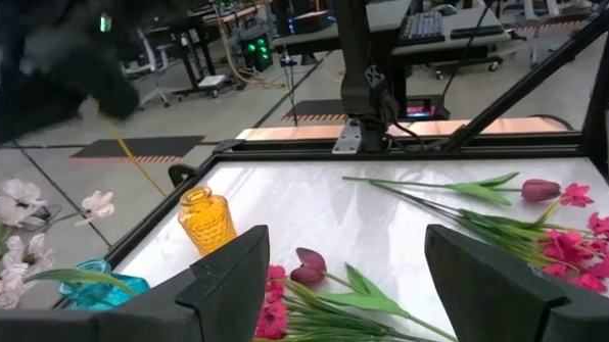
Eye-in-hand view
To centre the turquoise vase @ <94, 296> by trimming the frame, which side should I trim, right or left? Right.
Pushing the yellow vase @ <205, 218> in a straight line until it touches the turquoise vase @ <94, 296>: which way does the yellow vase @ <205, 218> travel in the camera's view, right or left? Left.
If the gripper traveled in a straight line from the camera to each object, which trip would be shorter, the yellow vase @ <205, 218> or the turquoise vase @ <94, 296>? The turquoise vase.
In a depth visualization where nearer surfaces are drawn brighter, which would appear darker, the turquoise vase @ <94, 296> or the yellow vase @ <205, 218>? The yellow vase.
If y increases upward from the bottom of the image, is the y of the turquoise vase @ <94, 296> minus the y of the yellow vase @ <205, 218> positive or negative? Negative.
